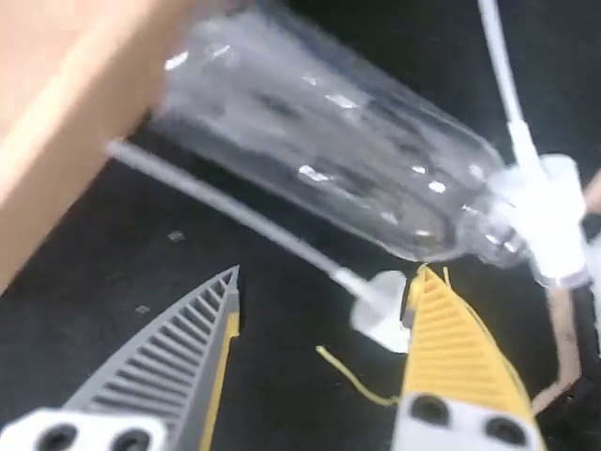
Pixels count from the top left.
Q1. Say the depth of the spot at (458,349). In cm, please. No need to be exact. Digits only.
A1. 10

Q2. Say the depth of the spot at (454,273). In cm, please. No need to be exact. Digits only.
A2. 16

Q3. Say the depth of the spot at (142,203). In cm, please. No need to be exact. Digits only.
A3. 15

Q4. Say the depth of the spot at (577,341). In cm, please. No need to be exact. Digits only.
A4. 17

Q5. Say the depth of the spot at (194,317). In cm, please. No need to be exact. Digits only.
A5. 11

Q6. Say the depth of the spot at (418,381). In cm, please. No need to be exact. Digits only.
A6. 9

